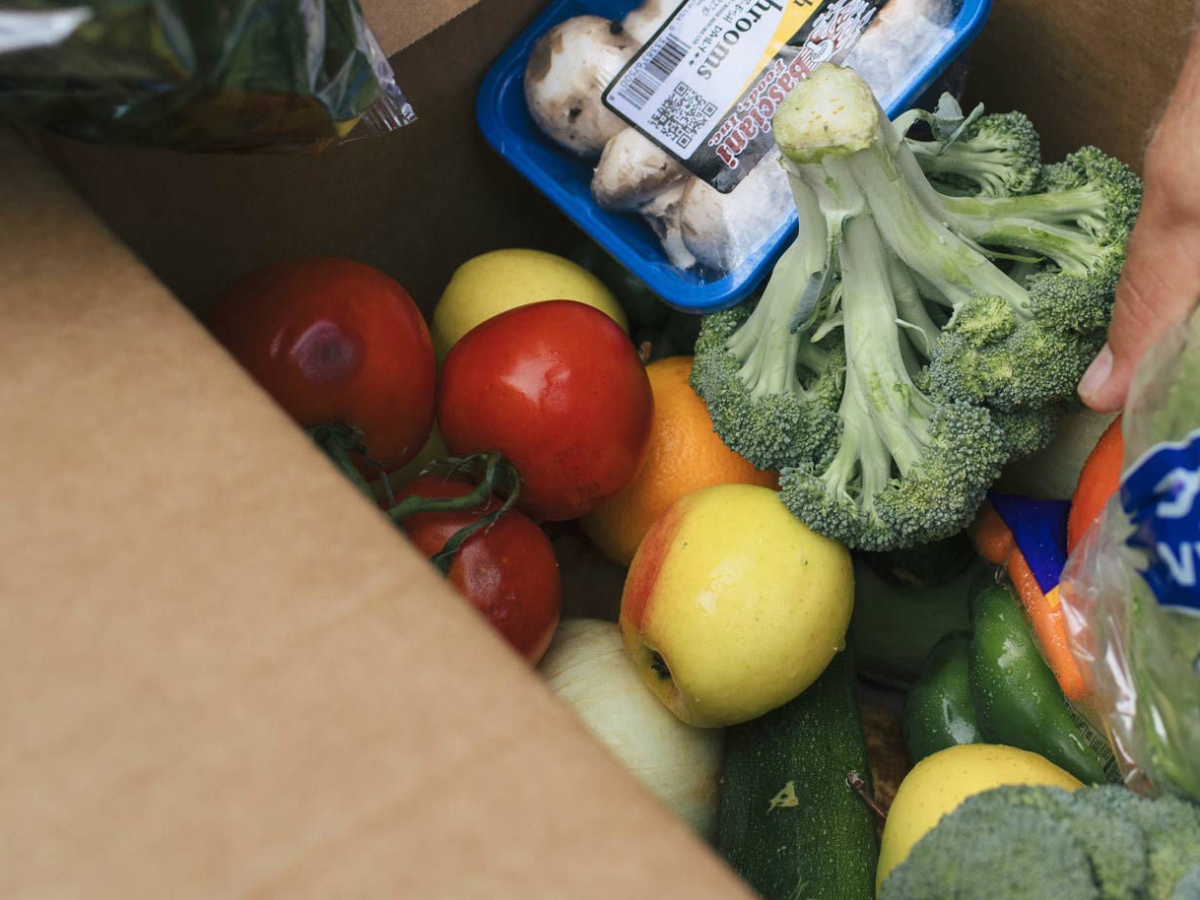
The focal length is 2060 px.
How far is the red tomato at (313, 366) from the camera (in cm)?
61.0
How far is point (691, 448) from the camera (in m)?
0.678
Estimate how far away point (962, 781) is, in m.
0.592
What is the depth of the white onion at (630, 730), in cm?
64.5
